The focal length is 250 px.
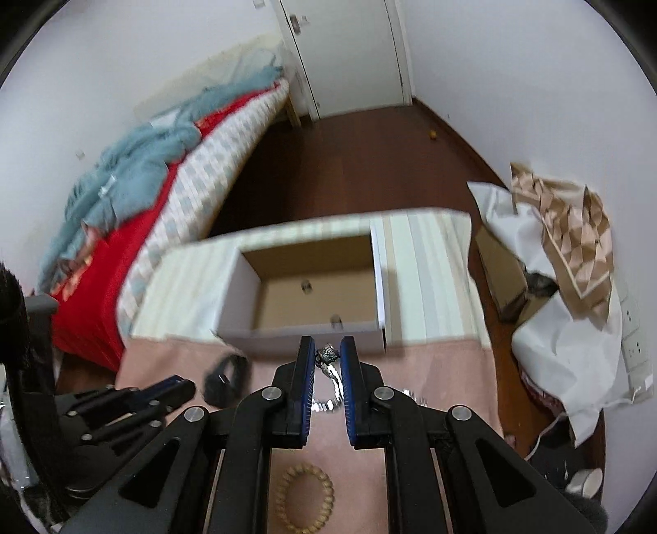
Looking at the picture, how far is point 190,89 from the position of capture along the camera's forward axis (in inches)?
58.63

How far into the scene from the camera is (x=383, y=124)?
1.603 m

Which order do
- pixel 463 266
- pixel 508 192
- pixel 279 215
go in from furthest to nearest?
pixel 279 215 → pixel 508 192 → pixel 463 266

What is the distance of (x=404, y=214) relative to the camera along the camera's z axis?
1.256 feet

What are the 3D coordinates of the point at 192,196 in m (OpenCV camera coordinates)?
(-0.369, -0.228, 0.602)

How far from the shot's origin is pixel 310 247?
1.009 ft

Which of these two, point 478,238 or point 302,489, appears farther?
point 478,238

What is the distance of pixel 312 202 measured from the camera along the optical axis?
1.193 m

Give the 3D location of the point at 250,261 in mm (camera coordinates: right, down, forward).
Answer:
(-104, -24, 335)

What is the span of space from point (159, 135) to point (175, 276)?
0.801 metres

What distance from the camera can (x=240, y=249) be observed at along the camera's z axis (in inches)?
12.48

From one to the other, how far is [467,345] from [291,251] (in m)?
0.240

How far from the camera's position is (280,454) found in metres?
0.224

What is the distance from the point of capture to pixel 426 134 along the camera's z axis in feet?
4.566

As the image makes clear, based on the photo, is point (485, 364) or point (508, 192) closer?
point (485, 364)

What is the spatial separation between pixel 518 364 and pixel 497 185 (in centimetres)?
83.1

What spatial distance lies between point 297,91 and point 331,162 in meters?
1.020
